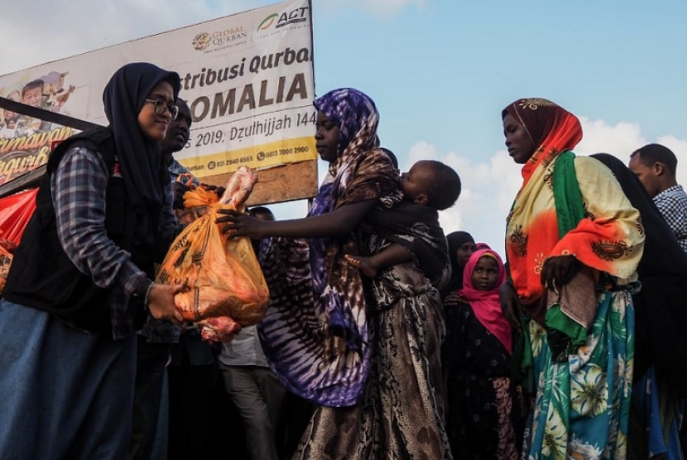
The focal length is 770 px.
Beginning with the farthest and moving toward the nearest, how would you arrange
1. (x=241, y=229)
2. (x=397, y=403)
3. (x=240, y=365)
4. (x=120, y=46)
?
(x=120, y=46) → (x=240, y=365) → (x=397, y=403) → (x=241, y=229)

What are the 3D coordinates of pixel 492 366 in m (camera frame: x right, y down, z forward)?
(1.11, 1.01, 5.71)

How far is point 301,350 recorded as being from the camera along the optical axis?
4035 millimetres

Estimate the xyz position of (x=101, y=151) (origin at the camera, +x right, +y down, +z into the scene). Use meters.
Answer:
(-0.96, -0.31, 3.04)

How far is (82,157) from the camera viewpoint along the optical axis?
2.96 metres

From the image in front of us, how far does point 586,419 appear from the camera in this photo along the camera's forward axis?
145 inches

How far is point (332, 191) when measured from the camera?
4.08m

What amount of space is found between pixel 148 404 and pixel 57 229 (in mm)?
1574

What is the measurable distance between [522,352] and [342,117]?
1.64m

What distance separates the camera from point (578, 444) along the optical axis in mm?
3662

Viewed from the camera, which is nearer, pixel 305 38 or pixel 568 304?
pixel 568 304

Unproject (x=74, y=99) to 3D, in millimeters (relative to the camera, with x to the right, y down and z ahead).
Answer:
(-2859, -1388, 8211)

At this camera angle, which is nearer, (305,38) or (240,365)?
(240,365)

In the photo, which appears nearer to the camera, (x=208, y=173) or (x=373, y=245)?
(x=373, y=245)

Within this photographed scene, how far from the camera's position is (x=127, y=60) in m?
7.99

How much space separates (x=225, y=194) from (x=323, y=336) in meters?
0.99

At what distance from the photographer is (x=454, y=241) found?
6.66 metres

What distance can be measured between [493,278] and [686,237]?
1.44 meters

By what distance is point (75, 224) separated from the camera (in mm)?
2857

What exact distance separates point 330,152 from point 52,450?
210 cm

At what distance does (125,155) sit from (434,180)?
5.75 ft

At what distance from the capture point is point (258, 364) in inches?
218

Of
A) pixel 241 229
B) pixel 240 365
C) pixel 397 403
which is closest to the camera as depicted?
pixel 241 229
